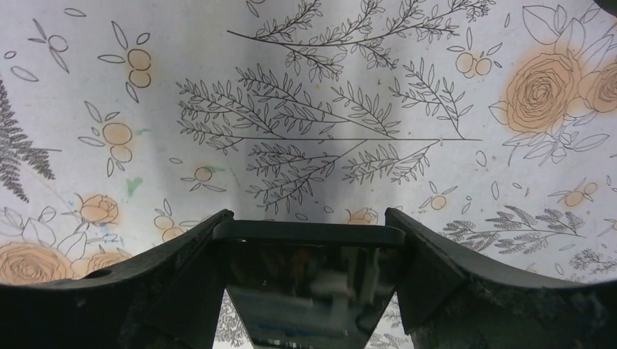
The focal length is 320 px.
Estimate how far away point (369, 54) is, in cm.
14.5
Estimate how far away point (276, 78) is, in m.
0.145
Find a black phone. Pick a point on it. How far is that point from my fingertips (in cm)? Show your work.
Where the fingertips would meet: at (309, 216), depth ≈ 14.9 cm
Black phone: at (313, 274), depth ≈ 11.6 cm
Ahead = object depth - fingertip depth = 11.6 - 14.9 = -3.3 cm
Right of the fingertips ≈ 0.2 cm
Down from the fingertips ≈ 1.7 cm
Total distance = sqrt(ahead^2 + right^2 + down^2) = sqrt((-3.3)^2 + 0.2^2 + 1.7^2) = 3.7 cm
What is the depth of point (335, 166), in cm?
16.6
